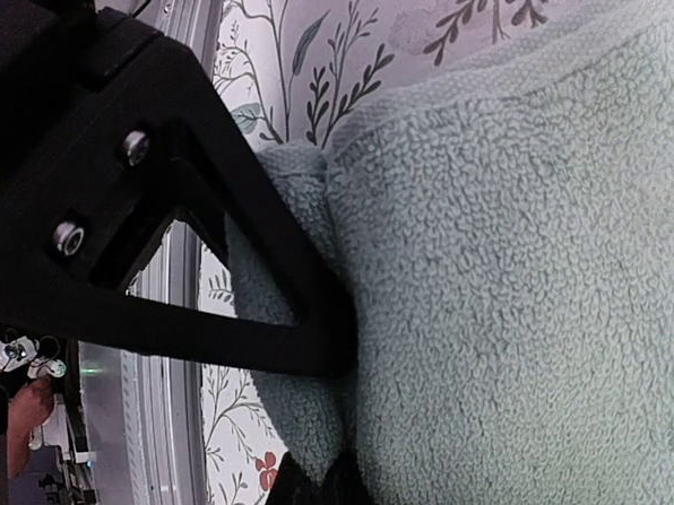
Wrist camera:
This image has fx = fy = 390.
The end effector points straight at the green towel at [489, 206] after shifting 1.2 inches to the right and 2.7 inches up.
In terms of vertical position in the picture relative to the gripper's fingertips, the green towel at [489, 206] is further up.
